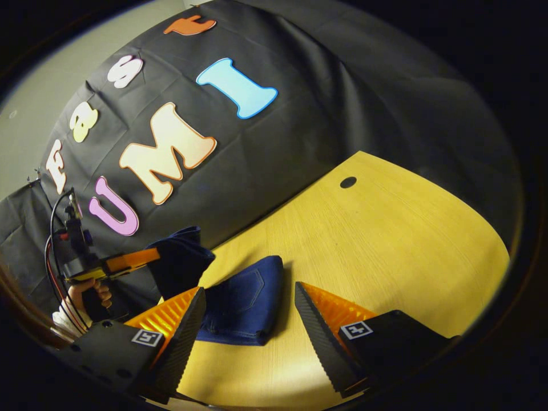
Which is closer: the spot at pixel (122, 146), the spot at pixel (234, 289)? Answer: the spot at pixel (234, 289)
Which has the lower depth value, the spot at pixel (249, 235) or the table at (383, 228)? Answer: the table at (383, 228)
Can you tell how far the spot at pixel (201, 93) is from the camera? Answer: 50.2cm
